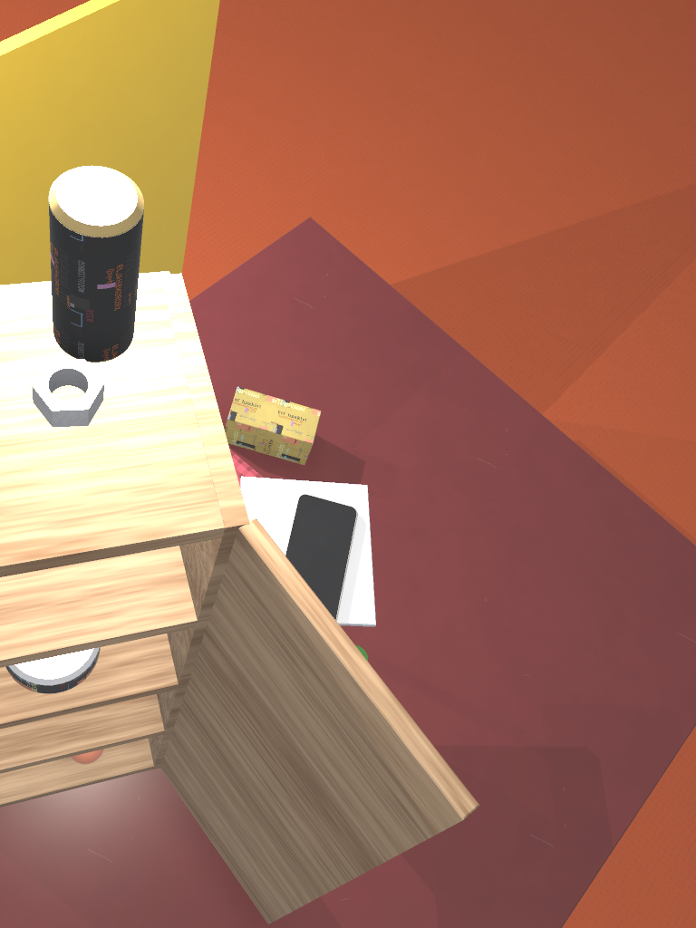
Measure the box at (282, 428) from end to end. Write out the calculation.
Actual span ~ 12.5 cm
Edges: (229, 413), (314, 438)
Span in pixels = sqrt((314 - 229)**2 + (438 - 413)**2) = 89 px
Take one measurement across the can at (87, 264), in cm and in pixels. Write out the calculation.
Actual span ~ 5.1 cm
Edges: (51, 264), (139, 264)
Span in pixels = 139 - 51 = 88 px
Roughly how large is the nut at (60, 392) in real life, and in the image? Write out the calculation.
Actual span ~ 4.3 cm
Edges: (33, 394), (103, 391)
Span in pixels = sqrt((103 - 33)**2 + (394 - 391)**2) = 70 px
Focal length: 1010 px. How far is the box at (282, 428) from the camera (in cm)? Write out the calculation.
Distance = focal length * actual span / span in pixels = 1010 * 12.5 / 89 = 141.9 cm
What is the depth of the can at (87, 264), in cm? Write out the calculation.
Distance = focal length * actual span / span in pixels = 1010 * 5.1 / 88 = 58.5 cm
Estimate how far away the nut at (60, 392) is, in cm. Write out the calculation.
Distance = focal length * actual span / span in pixels = 1010 * 4.3 / 70 = 62.0 cm
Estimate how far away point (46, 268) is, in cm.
173.3
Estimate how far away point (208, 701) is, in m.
0.91
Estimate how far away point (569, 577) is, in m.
1.51
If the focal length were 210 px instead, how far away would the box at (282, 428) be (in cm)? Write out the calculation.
Distance = focal length * actual span / span in pixels = 210 * 12.5 / 89 = 29.5 cm
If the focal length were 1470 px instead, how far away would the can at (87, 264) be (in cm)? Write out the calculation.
Distance = focal length * actual span / span in pixels = 1470 * 5.1 / 88 = 85.2 cm
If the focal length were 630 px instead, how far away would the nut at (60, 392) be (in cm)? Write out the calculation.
Distance = focal length * actual span / span in pixels = 630 * 4.3 / 70 = 38.7 cm
